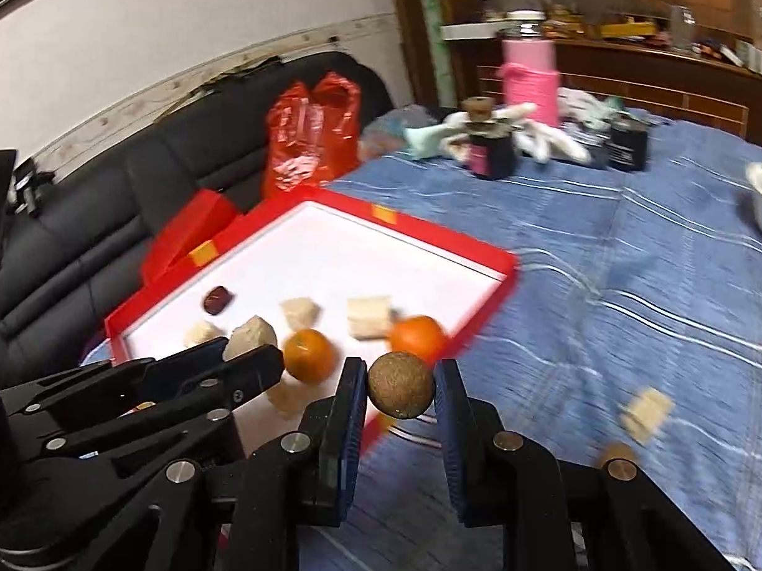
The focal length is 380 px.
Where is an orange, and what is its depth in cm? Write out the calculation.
Pixel: (309, 354)
Edge pixels: (289, 337), (328, 375)
Size in pixels = √((328 − 289)² + (375 − 337)²) = 54 px
Real size ≈ 3.4 cm
Depth = focal length × real size ÷ size in pixels = 380 × 3.4 ÷ 54 = 23.9 cm
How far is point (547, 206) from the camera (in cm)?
35.8
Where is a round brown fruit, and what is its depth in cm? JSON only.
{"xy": [399, 380], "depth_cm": 11.2}
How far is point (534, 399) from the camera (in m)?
0.196
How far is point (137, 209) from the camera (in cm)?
92.5
